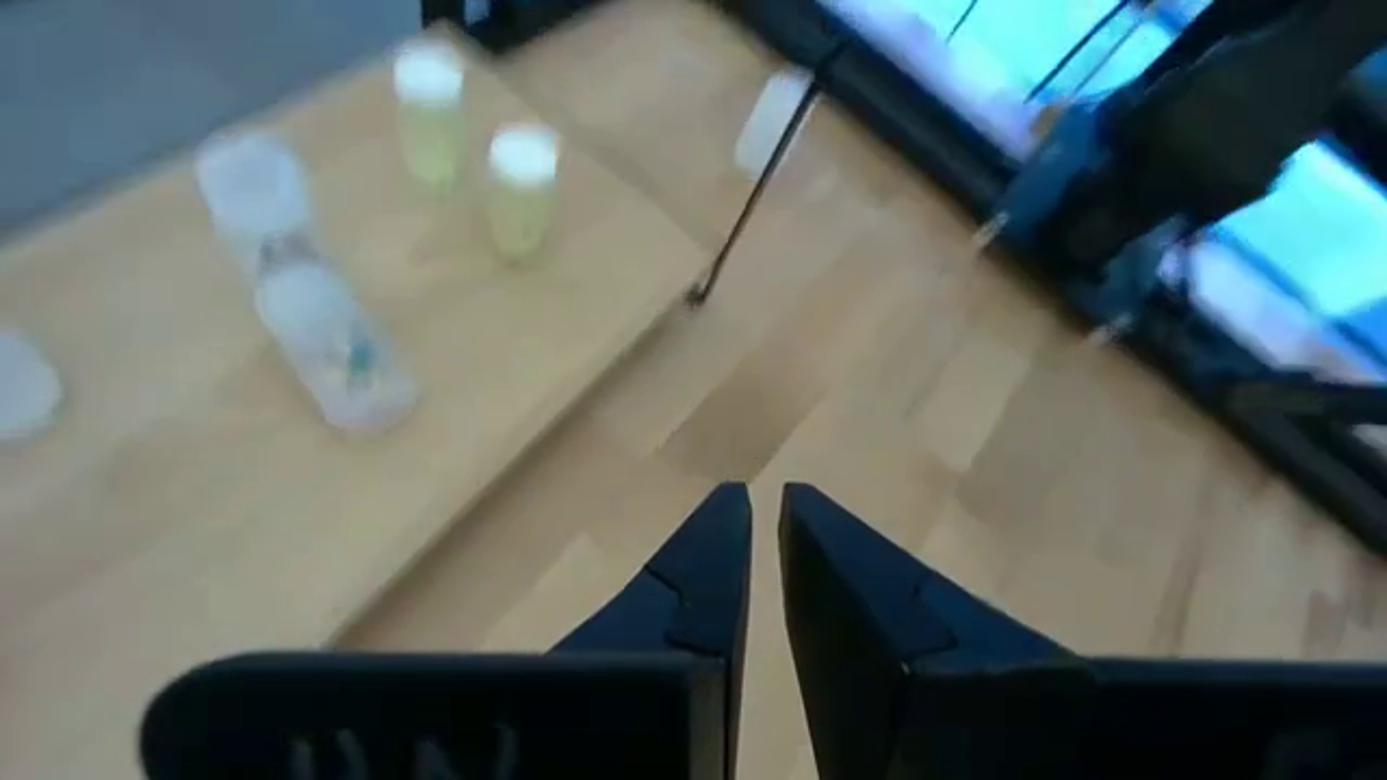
the white bottle located at <523, 161>_width - 2.7 cm.
approx. length of the white bottle located at <523, 161> - 6.0 cm.
